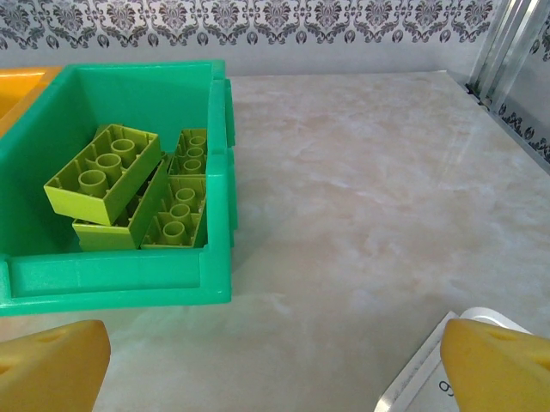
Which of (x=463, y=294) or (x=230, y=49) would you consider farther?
(x=230, y=49)

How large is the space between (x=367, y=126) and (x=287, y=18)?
0.555ft

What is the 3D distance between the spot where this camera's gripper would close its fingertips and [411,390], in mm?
72

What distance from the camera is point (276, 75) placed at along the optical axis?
1.440ft

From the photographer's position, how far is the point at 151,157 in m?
0.205

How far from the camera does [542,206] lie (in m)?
0.259

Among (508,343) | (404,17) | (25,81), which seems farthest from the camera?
(404,17)

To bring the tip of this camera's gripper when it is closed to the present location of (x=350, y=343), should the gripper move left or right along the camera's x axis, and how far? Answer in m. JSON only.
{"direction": "right", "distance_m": 0.040}

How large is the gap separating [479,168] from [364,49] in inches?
8.70

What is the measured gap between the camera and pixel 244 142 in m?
0.322

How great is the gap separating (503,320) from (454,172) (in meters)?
0.170

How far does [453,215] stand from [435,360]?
0.145 metres

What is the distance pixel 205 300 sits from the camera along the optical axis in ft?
0.560

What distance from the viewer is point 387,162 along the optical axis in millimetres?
299

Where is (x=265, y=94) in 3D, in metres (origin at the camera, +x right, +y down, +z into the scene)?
(-0.011, -0.132, 0.389)

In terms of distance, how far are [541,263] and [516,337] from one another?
0.613 ft

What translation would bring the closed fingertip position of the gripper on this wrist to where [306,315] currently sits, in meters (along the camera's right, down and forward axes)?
(0.017, 0.026, 0.102)

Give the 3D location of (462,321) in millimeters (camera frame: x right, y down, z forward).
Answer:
(48, 29, 87)

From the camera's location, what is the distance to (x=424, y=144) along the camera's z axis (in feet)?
1.046

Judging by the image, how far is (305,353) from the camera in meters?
0.179

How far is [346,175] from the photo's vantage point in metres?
0.286

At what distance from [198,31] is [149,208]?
0.289m

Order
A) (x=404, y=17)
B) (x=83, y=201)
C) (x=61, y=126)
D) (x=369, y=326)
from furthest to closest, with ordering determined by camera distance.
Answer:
(x=404, y=17), (x=61, y=126), (x=369, y=326), (x=83, y=201)

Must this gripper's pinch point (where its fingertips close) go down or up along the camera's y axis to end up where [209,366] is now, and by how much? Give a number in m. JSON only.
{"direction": "down", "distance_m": 0.046}

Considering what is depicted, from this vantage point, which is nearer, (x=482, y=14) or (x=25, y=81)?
(x=25, y=81)

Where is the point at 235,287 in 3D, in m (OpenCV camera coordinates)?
(-0.024, 0.048, 0.208)

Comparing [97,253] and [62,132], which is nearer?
[97,253]
